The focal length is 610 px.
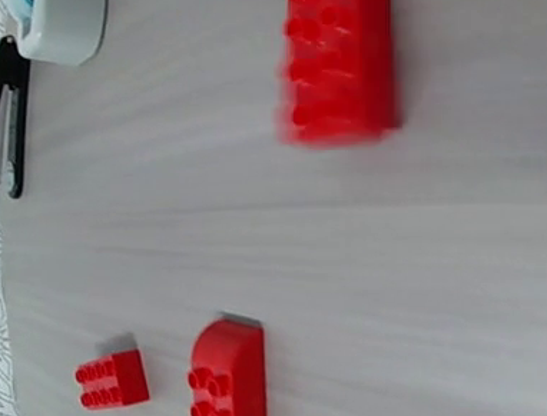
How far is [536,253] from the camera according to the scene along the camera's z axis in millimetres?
164

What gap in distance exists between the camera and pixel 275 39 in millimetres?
251

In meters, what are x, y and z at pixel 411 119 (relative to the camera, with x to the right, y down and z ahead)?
(0.045, -0.030, 0.198)

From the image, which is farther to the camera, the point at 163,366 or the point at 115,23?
the point at 115,23

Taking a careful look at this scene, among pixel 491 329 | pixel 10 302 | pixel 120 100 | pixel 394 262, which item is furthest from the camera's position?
pixel 10 302

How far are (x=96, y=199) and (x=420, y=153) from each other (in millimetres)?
258

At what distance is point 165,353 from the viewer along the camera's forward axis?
325 millimetres

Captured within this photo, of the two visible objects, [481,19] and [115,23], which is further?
[115,23]

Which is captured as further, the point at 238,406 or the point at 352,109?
the point at 238,406

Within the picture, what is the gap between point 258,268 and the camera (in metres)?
0.261

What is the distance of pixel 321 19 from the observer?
0.201m

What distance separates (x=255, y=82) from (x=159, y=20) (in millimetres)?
104

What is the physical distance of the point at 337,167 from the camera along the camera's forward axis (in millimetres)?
225

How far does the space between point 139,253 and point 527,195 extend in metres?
0.237

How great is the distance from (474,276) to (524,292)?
0.018 metres

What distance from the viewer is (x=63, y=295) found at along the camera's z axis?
448 millimetres

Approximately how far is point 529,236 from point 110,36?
308 millimetres

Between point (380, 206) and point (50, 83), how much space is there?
0.361 meters

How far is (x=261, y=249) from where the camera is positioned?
0.852 ft

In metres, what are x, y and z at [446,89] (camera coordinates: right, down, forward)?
(0.054, -0.039, 0.188)

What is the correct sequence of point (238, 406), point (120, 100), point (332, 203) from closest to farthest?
point (332, 203) → point (238, 406) → point (120, 100)

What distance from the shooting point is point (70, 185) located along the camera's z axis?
0.429 metres

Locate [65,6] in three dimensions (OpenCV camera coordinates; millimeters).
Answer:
(-142, -138, 369)
